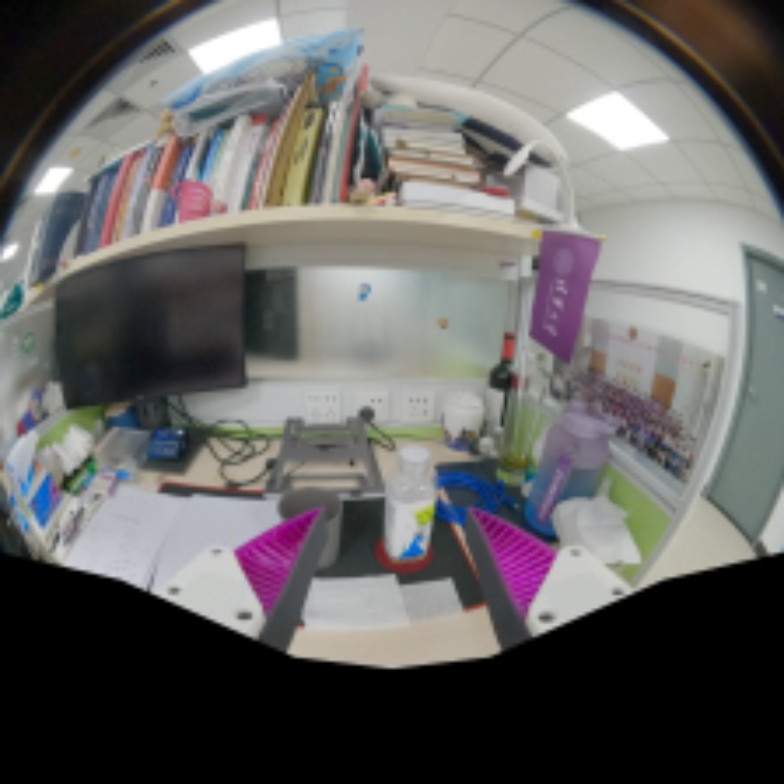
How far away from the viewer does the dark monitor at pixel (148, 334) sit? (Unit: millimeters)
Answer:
490 mm
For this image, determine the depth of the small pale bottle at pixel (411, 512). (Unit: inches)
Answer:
14.1 in
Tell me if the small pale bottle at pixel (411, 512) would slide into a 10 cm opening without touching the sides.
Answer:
yes
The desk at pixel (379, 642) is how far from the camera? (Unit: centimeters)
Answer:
26.6 cm
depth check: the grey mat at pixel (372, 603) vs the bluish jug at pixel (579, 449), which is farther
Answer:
the bluish jug
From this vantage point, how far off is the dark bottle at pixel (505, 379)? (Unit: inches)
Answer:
27.1 in
